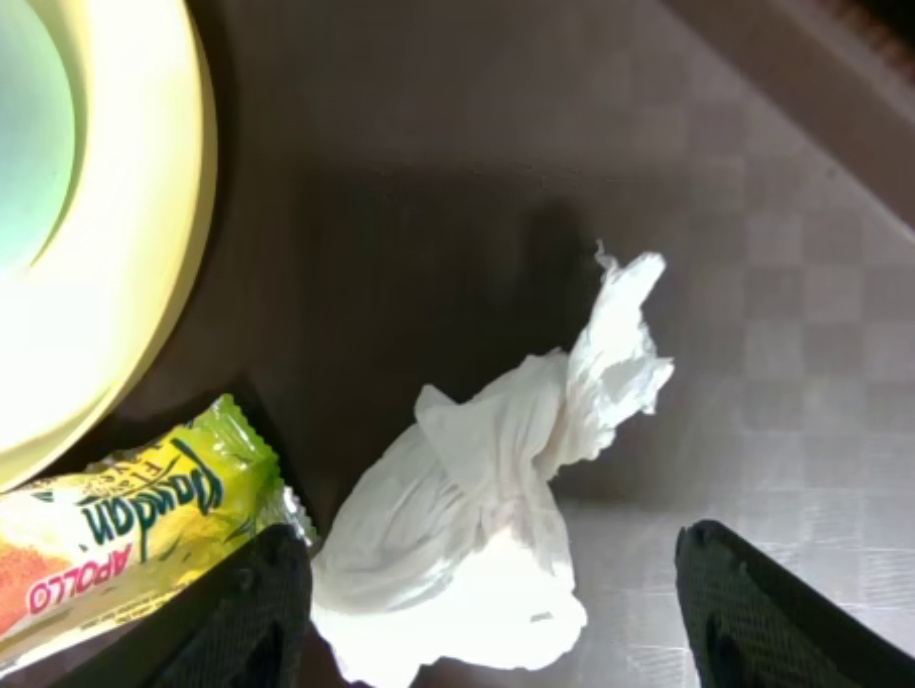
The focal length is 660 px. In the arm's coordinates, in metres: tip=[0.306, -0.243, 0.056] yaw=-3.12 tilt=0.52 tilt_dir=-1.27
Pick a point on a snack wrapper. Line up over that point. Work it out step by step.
Snack wrapper: at (59, 557)
Where the gripper would land: (495, 529)
Offset right in the picture ≈ -0.124 m
Offset up in the picture ≈ -0.025 m
Picture right, in the arm's axes = (cos(yaw), sin(yaw)) = (cos(-3.12), sin(-3.12)) = (-1.000, -0.022)
Picture up, in the arm's axes = (-sin(yaw), cos(yaw)) = (0.022, -1.000)
Move = offset right × picture right + offset up × picture up = -0.124 × (-1.000, -0.022) + (-0.025) × (0.022, -1.000) = (0.123, 0.028) m
New position = tip + move = (0.306, -0.243) + (0.123, 0.028) = (0.429, -0.215) m
Distance to move = √(0.123² + 0.028²) = 0.126 m
Lined up before moving (within 0.02 m)? 0.126 ≥ 0.02, so no
